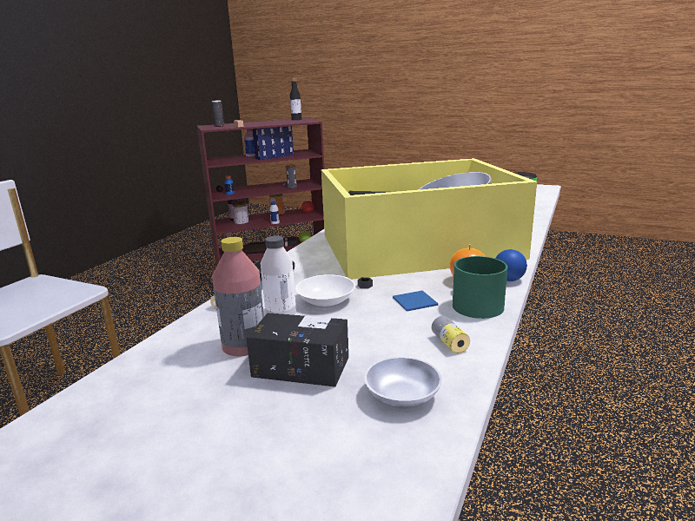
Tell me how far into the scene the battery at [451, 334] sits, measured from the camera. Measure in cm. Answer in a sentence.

The battery at [451, 334] sits about 74.9 centimetres away.

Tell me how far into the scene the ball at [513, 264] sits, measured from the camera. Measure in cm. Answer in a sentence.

The ball at [513, 264] sits about 95.8 centimetres away.

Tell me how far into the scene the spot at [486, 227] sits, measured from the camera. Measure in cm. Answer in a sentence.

The spot at [486, 227] sits about 105.0 centimetres away.

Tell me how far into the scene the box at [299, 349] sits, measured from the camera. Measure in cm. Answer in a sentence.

The box at [299, 349] sits about 67.7 centimetres away.

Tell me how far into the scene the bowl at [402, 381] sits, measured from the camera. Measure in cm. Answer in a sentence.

The bowl at [402, 381] sits about 68.5 centimetres away.

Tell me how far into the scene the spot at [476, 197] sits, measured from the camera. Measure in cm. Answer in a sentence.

The spot at [476, 197] sits about 102.3 centimetres away.

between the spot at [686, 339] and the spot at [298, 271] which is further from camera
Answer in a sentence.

That's the spot at [686, 339].

